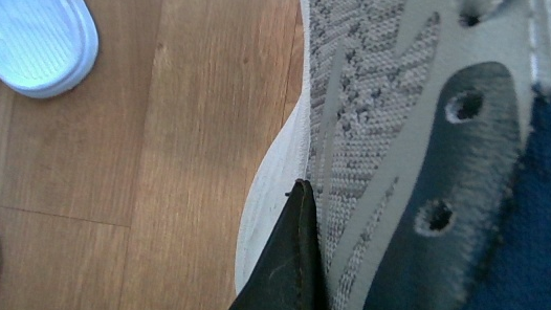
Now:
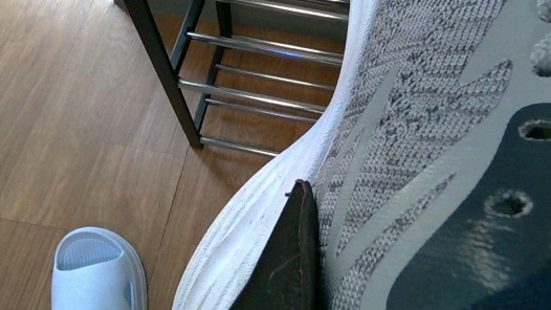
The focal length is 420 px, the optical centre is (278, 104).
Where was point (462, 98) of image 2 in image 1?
moved
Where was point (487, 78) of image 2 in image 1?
moved
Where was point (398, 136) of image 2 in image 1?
moved
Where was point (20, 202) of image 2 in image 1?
out of view
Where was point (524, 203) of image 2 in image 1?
on the gripper
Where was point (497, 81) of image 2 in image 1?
moved
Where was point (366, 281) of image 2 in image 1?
on the gripper
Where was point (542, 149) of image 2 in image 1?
on the gripper
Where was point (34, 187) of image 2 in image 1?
out of view
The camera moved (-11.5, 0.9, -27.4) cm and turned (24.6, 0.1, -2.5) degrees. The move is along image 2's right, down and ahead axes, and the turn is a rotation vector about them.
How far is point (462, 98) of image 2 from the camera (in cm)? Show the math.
In image 1: it moved, so can't triangulate
Depth by eye ≈ 7.7 cm
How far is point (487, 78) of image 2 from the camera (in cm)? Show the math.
In image 1: it moved, so can't triangulate
Depth by eye ≈ 7.6 cm
